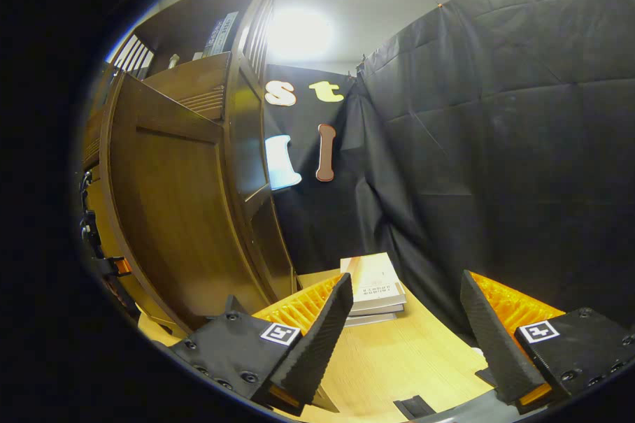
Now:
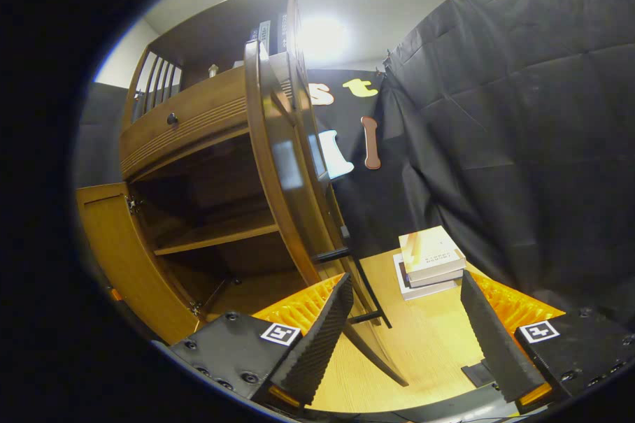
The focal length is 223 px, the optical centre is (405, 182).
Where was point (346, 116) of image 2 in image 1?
[305, 121]
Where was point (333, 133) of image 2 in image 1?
[286, 139]
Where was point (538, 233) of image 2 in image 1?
[489, 268]
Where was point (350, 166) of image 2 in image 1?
[297, 177]
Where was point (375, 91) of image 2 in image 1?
[341, 97]
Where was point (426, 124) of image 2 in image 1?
[387, 140]
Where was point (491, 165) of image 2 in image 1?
[448, 192]
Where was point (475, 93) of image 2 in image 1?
[443, 113]
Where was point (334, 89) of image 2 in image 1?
[299, 89]
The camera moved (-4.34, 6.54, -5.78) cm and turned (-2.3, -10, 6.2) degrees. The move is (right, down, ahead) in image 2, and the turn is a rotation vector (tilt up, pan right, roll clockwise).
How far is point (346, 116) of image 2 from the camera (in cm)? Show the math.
Same point in image 1: (305, 121)
Lens distortion: too large to triangulate
Estimated depth ~ 114.9 cm
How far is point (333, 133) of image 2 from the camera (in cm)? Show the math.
Same point in image 1: (286, 139)
Lens distortion: too large to triangulate
Estimated depth ~ 99.0 cm
